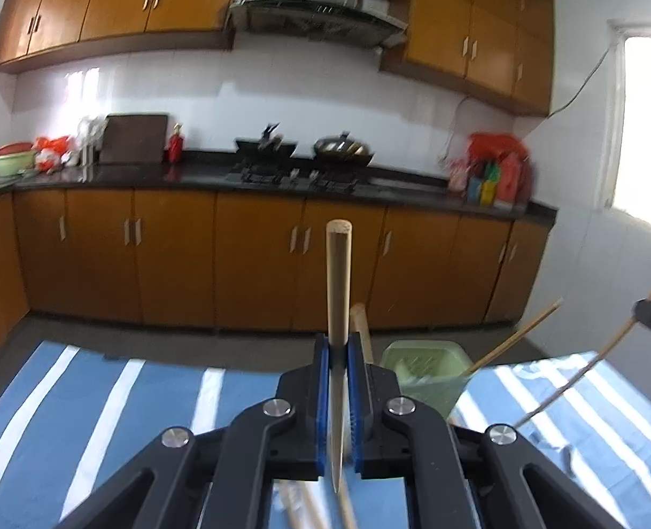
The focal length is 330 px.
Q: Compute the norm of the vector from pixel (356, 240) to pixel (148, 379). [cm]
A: approximately 121cm
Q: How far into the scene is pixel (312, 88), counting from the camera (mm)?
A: approximately 1730mm
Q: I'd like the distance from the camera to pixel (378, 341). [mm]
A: approximately 1720mm
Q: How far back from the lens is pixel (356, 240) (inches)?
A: approximately 60in
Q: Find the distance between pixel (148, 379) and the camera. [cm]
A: approximately 42cm
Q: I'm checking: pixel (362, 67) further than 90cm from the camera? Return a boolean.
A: true
